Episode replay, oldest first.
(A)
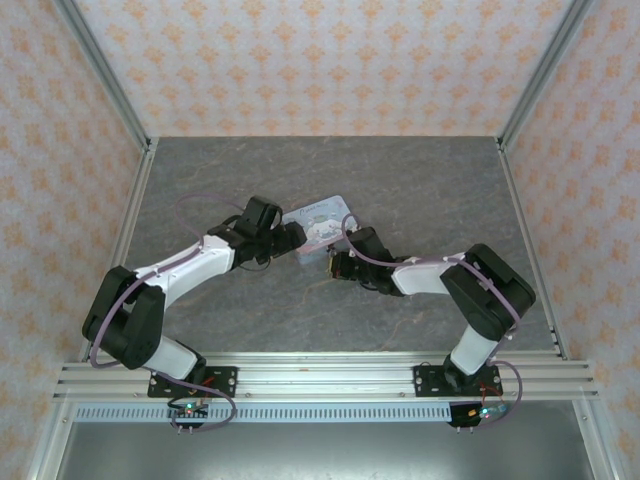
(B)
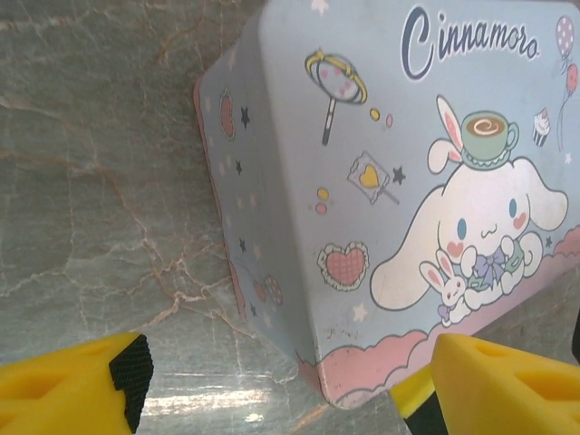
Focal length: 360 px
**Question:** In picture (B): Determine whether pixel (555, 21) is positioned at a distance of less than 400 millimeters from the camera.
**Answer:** yes

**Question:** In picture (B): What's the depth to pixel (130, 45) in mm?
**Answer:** ~142 millimeters

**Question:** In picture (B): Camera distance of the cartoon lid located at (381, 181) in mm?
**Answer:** ~113 millimeters

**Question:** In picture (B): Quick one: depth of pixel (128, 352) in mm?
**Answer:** ~81 millimeters

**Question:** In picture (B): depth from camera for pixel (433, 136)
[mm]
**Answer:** ~123 millimeters

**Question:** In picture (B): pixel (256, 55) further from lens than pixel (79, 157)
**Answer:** no

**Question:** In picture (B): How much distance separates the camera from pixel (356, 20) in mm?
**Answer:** ~102 millimeters

